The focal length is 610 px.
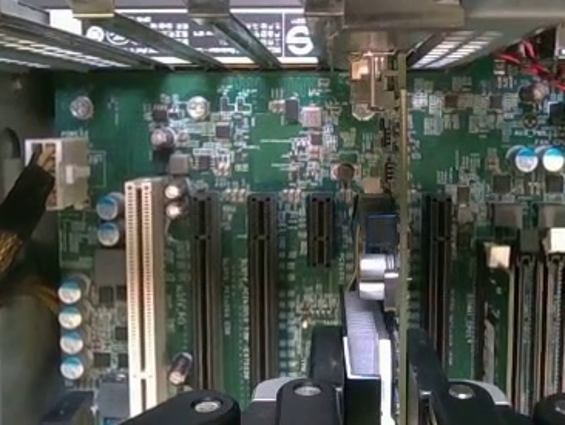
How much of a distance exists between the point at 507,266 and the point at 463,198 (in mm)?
30

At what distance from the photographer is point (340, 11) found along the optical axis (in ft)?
0.340

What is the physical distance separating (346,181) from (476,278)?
0.191 ft

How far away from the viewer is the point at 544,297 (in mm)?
214

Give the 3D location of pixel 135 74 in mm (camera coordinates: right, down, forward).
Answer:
(-53, -49, 218)

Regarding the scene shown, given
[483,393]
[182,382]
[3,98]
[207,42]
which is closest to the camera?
[483,393]

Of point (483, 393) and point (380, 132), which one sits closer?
point (483, 393)

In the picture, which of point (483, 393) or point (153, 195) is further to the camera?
point (153, 195)

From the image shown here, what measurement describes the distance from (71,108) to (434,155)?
0.430 feet

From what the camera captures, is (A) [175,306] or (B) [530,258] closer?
(B) [530,258]

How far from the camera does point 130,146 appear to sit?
0.221m

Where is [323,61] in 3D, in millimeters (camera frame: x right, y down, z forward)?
(13, -49, 191)

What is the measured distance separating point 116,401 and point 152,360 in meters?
0.023

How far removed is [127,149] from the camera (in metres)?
0.222

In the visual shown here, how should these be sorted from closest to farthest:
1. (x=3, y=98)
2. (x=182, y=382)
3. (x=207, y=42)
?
(x=207, y=42) < (x=3, y=98) < (x=182, y=382)

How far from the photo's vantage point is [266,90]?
0.704ft

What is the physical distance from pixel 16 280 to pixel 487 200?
0.531ft

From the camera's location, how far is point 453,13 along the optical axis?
0.102 metres

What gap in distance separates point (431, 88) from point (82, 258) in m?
0.140

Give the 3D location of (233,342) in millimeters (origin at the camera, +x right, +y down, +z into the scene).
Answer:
(-17, 47, 227)

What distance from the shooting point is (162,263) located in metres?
0.223

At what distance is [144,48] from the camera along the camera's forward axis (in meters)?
0.160

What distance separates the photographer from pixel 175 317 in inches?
8.96
